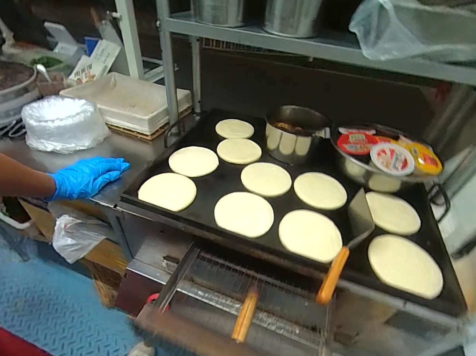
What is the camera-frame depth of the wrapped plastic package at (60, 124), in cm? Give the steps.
Opposite edges: (24, 125), (107, 126)
True span across the view ≈ 24.6 cm
Span in pixels = √((107 − 24)² + (126 − 125)²) = 83 px
Focal length ≈ 250 px
Distance from the camera = focal length × true span / span in pixels = 250 × 24.6 / 83 = 74.1 cm
